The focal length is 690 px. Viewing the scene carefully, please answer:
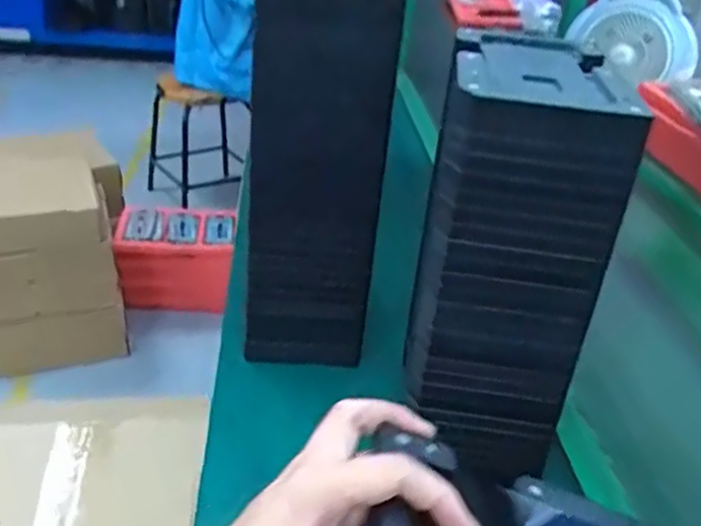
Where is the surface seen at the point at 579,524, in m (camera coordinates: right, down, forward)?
(0.124, 0.141, 0.376)

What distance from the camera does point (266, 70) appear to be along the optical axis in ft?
1.833

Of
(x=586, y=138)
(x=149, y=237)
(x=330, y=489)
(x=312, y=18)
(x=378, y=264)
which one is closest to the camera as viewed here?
(x=330, y=489)

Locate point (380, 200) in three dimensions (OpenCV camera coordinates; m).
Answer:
(0.027, -0.056, 0.619)

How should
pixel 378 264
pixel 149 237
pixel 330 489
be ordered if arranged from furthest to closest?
pixel 149 237
pixel 378 264
pixel 330 489

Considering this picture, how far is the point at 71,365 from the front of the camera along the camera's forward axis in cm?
188.0

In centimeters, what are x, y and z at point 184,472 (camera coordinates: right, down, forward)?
(-20.2, 25.5, 84.5)

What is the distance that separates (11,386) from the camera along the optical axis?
1.671m

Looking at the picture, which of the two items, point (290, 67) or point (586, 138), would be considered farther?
point (290, 67)

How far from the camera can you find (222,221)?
6.841ft

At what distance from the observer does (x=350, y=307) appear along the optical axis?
2.129ft

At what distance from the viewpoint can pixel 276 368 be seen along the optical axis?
68.4 centimetres

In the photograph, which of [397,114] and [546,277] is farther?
[397,114]

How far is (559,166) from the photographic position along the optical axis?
0.414 metres

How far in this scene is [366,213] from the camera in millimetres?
624

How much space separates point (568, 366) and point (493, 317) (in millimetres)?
67

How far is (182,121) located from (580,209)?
2630mm

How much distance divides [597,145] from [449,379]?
0.641 ft

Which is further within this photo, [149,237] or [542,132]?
[149,237]

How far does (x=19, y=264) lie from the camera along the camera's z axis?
165.8 centimetres

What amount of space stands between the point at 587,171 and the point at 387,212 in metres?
0.240

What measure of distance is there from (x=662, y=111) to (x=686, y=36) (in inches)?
16.52

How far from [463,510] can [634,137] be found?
233mm
